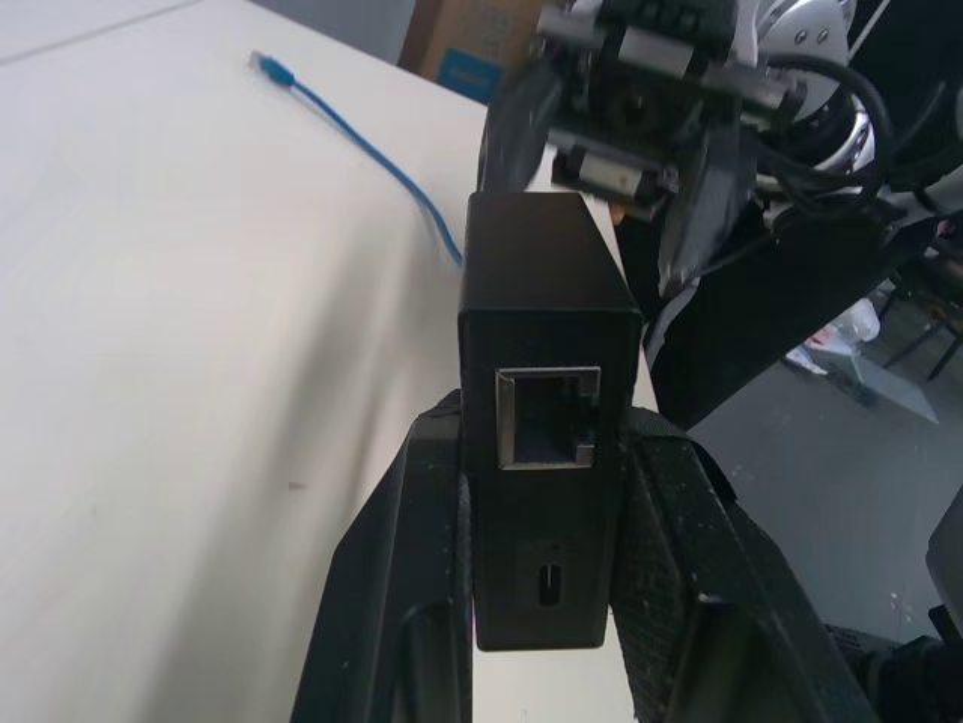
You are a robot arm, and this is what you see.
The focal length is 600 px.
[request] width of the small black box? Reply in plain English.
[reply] About 1.9 centimetres, judging by the image.
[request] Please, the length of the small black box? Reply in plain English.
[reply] I'd guess 7.4 centimetres.
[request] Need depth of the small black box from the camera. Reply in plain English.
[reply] Estimated at 6.8 centimetres.
